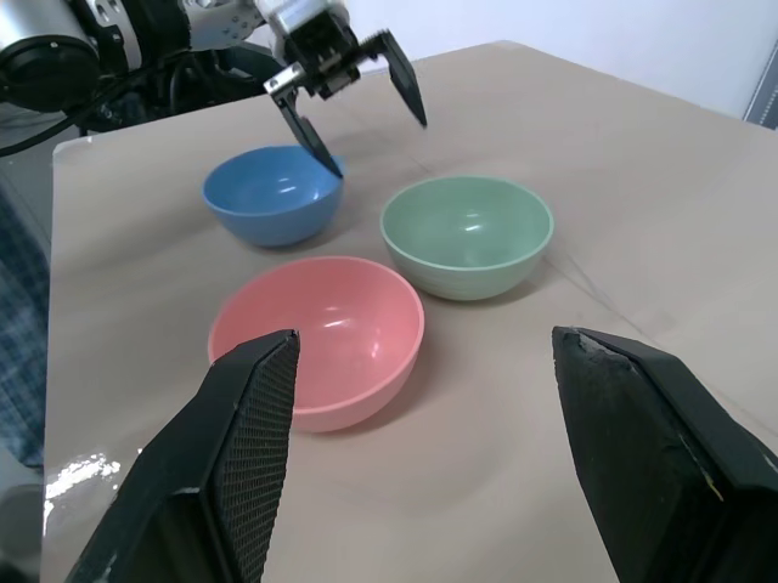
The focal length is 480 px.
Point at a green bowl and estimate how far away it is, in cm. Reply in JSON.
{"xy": [466, 237], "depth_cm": 42.1}
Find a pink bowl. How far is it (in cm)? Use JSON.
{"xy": [358, 315], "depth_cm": 36.0}
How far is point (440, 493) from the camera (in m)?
0.262
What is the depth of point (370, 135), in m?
0.610
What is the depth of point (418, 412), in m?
0.301
